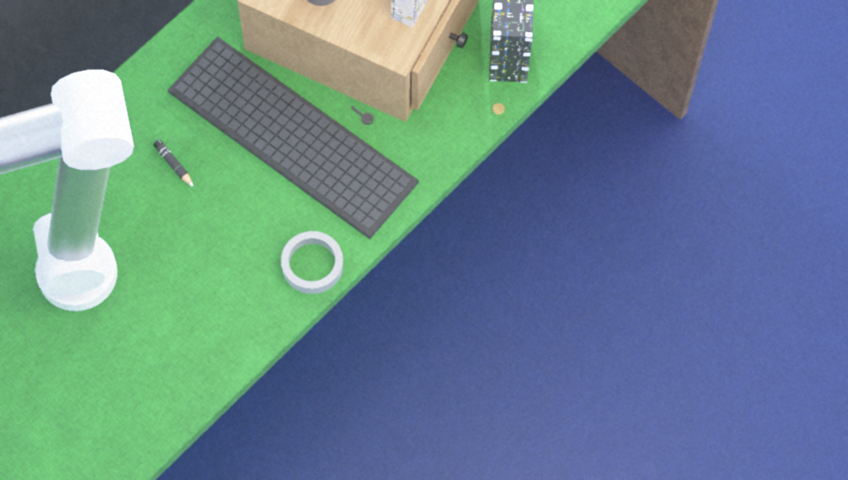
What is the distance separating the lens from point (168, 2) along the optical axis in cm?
414.3

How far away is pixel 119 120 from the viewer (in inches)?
113.78

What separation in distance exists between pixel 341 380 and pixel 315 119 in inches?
33.67

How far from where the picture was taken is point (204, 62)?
353.1 centimetres

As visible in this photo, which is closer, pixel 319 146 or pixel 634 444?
pixel 319 146

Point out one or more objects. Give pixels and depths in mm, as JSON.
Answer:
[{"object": "marker", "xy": [172, 161], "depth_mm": 3461}]

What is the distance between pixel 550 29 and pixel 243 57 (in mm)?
525

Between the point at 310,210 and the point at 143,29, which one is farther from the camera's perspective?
the point at 143,29

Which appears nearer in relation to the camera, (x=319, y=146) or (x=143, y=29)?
(x=319, y=146)

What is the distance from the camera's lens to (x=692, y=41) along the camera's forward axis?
4.135m

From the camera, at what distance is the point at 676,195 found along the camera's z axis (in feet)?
14.310

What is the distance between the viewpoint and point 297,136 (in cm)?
348.0

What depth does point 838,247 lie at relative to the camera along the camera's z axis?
14.173ft

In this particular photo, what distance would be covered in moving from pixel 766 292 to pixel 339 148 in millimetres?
1193

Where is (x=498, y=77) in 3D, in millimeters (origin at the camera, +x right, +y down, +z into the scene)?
(125, -273, 3528)

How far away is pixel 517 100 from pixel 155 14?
0.940 metres

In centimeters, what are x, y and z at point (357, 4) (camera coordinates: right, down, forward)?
(-10.8, -38.3, 340.6)

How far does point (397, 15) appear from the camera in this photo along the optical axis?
3378 mm
